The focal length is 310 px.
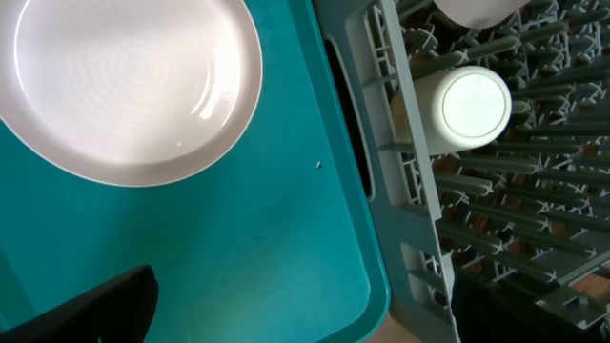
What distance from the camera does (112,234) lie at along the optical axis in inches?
9.90

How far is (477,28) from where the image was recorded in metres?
0.27

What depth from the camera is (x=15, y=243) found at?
0.762ft

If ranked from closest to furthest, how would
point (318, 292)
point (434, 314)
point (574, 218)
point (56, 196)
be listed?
point (56, 196), point (434, 314), point (318, 292), point (574, 218)

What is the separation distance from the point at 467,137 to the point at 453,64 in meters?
0.06

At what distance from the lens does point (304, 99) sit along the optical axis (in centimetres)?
28.6

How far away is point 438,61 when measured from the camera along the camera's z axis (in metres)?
0.24

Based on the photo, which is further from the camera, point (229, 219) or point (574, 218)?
point (574, 218)

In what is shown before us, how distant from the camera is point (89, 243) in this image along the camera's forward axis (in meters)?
0.25

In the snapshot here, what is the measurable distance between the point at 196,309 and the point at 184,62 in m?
0.21

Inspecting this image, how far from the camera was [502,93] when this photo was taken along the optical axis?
21.3 centimetres

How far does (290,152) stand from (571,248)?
0.32 metres

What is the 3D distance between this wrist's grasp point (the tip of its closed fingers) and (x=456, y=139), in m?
0.17

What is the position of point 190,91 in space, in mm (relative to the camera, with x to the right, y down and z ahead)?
(-95, -66, 254)

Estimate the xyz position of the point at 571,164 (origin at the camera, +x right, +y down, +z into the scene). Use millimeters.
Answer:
(305, -9, 351)

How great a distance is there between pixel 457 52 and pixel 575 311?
279 mm

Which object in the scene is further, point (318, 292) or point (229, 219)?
point (318, 292)

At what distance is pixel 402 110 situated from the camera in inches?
8.93

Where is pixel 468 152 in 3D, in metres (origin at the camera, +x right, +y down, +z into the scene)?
(0.179, -0.021, 0.339)

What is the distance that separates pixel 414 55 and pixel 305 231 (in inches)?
7.75

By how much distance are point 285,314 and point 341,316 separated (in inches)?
2.44

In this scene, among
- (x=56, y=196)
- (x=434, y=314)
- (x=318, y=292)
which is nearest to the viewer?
(x=56, y=196)

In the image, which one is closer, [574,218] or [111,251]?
[111,251]

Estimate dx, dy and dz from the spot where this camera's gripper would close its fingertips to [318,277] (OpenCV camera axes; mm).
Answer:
(14, 72, 215)

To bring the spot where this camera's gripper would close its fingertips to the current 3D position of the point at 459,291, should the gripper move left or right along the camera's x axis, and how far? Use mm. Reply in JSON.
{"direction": "right", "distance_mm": 47}

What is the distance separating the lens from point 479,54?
275 millimetres

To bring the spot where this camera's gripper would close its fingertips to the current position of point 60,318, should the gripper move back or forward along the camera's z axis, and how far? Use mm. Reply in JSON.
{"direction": "back", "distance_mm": 34}
